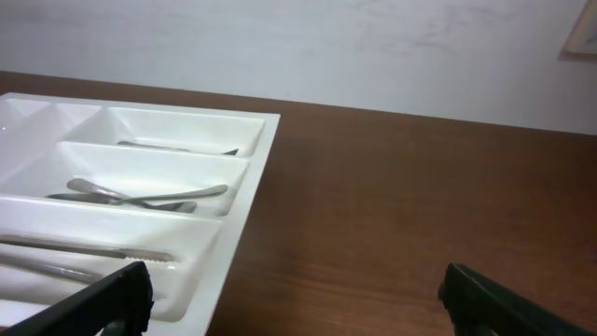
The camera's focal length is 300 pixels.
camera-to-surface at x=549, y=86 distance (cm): 53.0
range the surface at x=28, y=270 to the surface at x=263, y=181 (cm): 24.9
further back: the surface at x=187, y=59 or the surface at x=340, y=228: surface at x=187, y=59
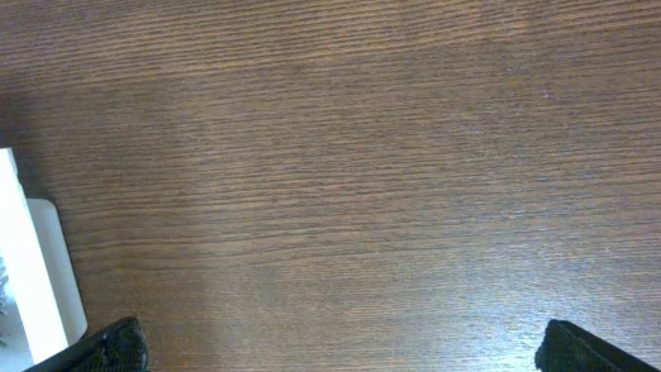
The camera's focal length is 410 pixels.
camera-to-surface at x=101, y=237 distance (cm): 23.6
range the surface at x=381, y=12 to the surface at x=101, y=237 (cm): 19.7
